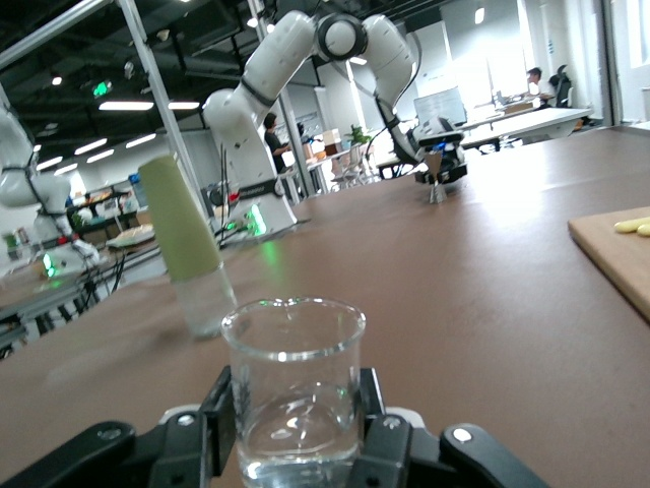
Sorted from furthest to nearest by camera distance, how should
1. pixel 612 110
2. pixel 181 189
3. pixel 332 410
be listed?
pixel 612 110, pixel 181 189, pixel 332 410

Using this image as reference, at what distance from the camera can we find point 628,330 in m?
0.30

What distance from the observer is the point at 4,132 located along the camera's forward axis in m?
1.38

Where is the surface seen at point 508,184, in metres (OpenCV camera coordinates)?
(0.420, -0.142, 0.910)

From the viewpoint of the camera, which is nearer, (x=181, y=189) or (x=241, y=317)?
(x=241, y=317)

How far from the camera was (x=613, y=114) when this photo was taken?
128.9 cm

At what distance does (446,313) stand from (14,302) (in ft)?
4.58

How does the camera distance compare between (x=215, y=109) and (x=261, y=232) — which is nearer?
(x=215, y=109)

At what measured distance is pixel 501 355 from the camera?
31.0cm

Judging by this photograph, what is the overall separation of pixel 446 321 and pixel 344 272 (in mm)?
250

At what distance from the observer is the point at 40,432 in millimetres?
390

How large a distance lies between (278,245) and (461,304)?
1.979ft

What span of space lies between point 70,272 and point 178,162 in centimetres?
128.5

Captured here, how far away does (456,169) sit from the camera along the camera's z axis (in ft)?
3.06

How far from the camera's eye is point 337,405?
129 mm

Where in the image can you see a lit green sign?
(103, 89)

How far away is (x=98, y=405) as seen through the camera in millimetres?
412

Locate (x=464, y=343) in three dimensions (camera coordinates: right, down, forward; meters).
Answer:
(0.119, 0.085, 0.341)
